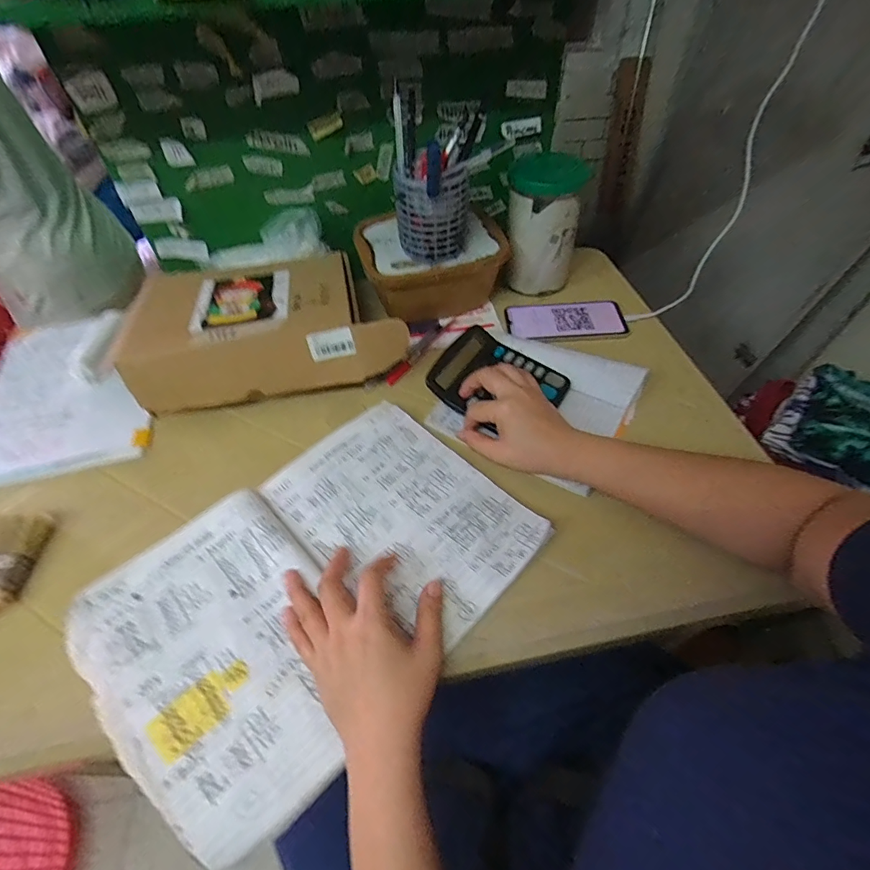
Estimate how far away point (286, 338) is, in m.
0.546
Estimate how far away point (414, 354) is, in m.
0.607
